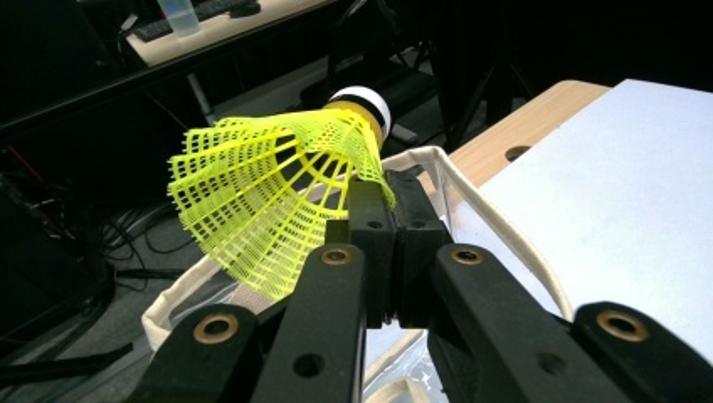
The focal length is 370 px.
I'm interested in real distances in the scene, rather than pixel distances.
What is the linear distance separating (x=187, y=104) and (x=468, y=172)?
135.9 centimetres

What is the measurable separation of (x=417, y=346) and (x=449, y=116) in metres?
1.384

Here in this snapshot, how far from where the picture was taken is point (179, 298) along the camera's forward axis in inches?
7.18

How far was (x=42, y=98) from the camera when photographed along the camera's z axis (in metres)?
1.193

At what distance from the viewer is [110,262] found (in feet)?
4.736

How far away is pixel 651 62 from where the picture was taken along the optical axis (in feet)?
3.454

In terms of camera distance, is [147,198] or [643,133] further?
[147,198]

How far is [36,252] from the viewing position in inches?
44.48

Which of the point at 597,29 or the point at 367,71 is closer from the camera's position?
the point at 597,29

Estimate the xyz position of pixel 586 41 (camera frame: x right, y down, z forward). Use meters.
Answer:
(0.757, -0.531, 1.195)

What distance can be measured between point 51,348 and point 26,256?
1.114ft

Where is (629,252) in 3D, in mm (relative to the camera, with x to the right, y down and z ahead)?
(272, 51, 360)

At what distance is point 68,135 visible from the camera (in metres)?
1.309

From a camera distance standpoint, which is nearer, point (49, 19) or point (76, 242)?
point (49, 19)

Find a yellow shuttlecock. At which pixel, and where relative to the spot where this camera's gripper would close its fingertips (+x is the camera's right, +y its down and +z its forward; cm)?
(278, 192), offset (-4.5, -0.6, 5.2)

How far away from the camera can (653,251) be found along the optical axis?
35.7 cm

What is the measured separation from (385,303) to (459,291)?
1.05 inches

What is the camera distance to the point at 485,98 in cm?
161.3
